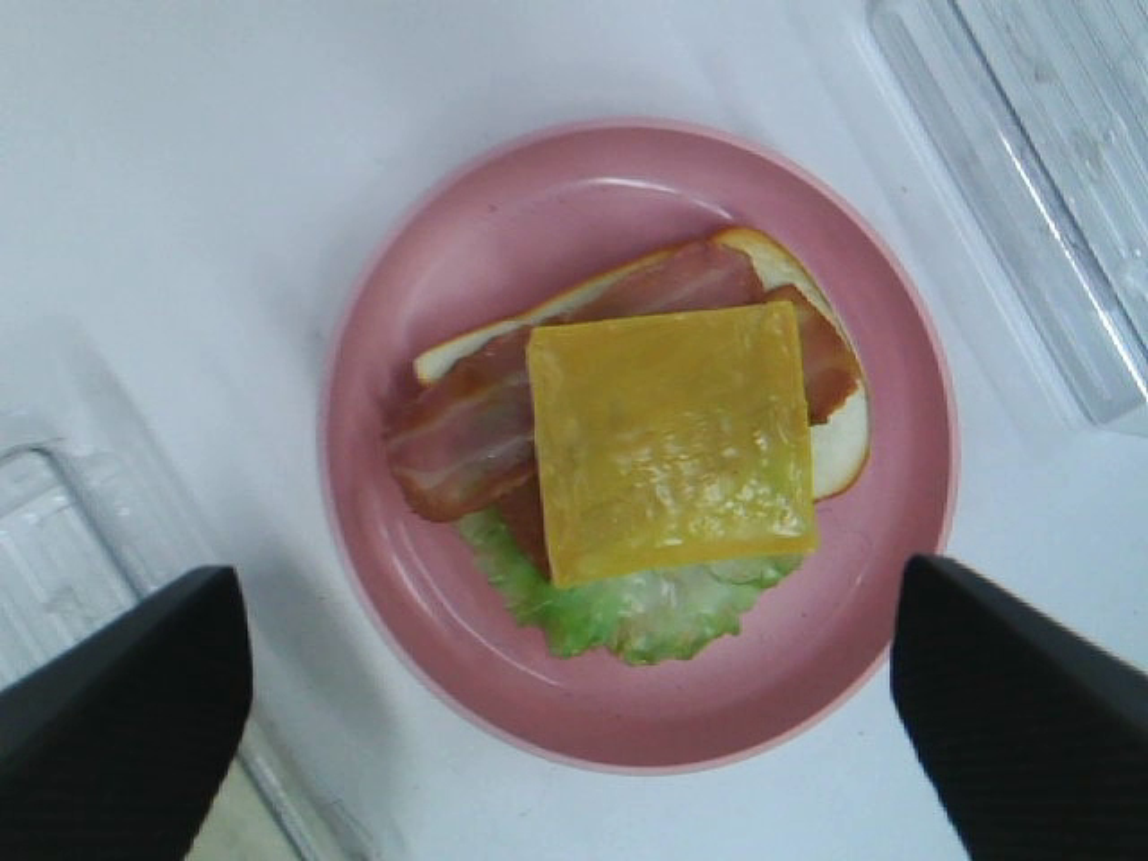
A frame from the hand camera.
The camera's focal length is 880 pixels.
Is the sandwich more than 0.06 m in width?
Yep.
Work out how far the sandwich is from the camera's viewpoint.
About 0.279 m.
